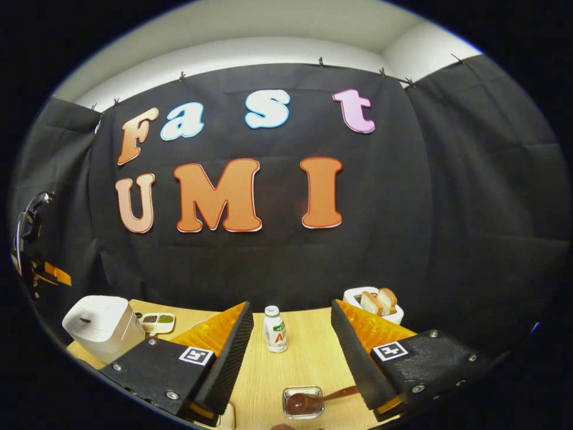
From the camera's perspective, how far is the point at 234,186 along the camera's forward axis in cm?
70.2

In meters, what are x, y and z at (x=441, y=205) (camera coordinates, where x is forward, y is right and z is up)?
(0.648, 0.694, 0.053)

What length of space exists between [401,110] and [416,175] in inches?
16.05

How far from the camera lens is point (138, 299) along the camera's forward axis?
0.683 m

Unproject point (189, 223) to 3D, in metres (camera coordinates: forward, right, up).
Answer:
(0.699, -0.389, -0.035)

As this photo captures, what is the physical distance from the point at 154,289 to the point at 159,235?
0.326 meters

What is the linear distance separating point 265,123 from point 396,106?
2.272 ft

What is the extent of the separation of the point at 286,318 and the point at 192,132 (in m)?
0.926

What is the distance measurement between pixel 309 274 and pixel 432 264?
58.7cm

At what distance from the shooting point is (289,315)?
2.104 feet

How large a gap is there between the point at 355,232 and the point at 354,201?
0.143 m

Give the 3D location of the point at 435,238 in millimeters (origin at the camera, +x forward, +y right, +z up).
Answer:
(673, 678, -116)

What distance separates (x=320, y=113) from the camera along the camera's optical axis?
2.329 ft

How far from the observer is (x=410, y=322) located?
69.8 cm

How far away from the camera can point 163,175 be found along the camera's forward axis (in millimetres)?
672

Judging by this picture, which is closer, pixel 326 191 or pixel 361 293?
pixel 361 293

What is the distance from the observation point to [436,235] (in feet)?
2.190

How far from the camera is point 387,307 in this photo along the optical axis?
1.220 ft

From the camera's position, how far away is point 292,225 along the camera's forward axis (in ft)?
2.386
